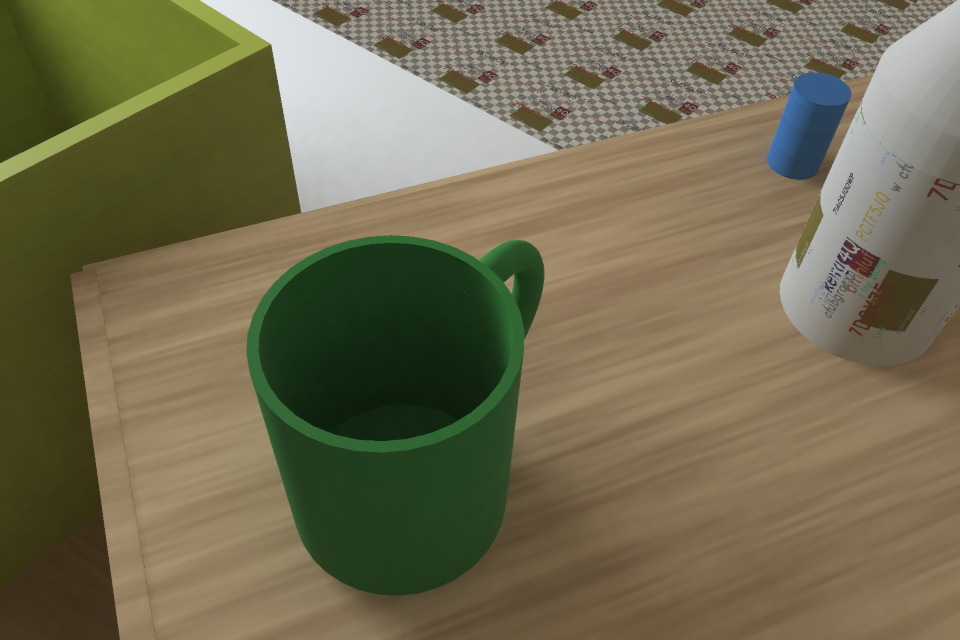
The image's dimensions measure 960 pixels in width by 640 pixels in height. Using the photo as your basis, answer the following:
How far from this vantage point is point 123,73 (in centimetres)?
49.8

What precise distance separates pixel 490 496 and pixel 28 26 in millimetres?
507

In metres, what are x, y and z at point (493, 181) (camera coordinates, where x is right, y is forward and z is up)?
(0.006, 0.382, 0.062)

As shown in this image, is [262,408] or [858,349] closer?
[262,408]

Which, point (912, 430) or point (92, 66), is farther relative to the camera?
point (92, 66)

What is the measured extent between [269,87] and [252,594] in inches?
9.44

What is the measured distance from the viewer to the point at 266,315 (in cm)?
22.0

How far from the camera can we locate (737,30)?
2399 millimetres

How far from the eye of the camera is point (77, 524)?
0.463 m

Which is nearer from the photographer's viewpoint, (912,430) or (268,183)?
(912,430)

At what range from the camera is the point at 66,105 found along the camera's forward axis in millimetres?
605

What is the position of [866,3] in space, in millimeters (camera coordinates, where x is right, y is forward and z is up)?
(1145, 2515, 938)

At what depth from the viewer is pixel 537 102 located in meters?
2.155

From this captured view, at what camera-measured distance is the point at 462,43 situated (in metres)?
2.314

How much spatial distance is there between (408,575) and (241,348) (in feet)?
0.382

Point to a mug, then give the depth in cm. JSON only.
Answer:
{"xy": [395, 377], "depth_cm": 28.6}

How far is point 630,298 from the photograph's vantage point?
0.340 metres

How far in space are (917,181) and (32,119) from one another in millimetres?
605
